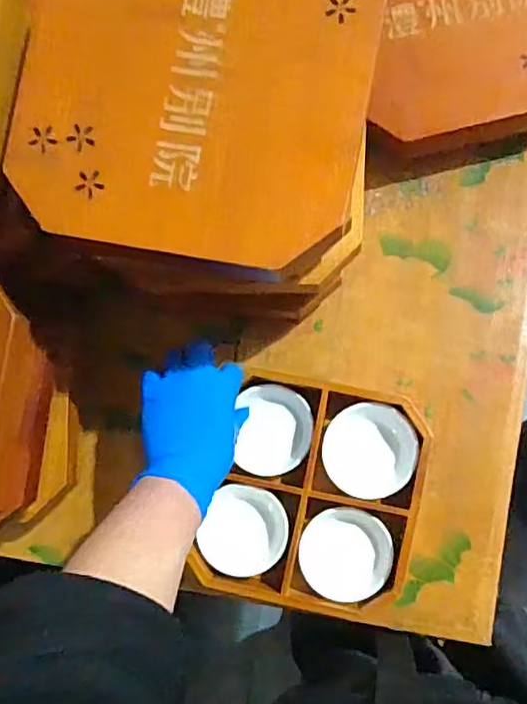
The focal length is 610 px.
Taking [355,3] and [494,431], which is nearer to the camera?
[355,3]

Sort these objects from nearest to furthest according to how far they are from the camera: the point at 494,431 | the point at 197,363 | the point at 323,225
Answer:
1. the point at 323,225
2. the point at 197,363
3. the point at 494,431

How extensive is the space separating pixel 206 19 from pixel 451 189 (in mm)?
313

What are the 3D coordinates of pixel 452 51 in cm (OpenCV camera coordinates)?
(17.7, -27.1, 61.3)

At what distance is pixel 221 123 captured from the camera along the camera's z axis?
0.426m

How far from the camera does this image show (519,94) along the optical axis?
0.596 metres

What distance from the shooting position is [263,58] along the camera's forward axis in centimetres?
43.2

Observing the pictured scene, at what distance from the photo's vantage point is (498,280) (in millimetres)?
619

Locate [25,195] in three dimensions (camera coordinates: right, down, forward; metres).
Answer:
(-0.152, -0.096, 0.429)

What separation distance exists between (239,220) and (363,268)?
0.261 m

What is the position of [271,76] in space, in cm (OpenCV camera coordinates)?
(0.7, -17.1, 42.9)

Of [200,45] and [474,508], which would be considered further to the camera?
[474,508]

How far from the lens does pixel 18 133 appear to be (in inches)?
17.35

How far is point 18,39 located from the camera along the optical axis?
474 millimetres

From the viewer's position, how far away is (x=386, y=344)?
24.54 inches

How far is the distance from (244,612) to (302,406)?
0.848 m

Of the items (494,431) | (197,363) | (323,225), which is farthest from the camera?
(494,431)

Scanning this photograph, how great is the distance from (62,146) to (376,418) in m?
0.330

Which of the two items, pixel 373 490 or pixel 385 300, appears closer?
pixel 373 490

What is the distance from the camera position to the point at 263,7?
44.0 cm

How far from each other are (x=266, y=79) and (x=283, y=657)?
115.8 centimetres

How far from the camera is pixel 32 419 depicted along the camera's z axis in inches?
20.86

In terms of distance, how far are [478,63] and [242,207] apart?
33.6 cm
